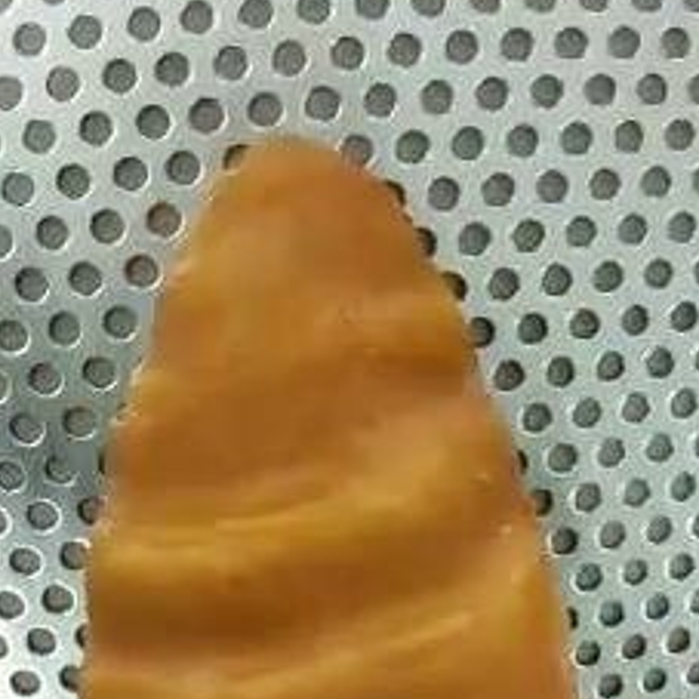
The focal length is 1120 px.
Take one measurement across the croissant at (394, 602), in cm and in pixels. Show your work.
True size ≈ 6.3 cm
Opposite edges: (89, 549), (565, 633)
Size in pixels = √((565 - 89)² + (633 - 549)²) = 483 px
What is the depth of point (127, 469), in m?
0.139
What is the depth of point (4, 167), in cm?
14.7
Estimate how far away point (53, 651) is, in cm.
17.3
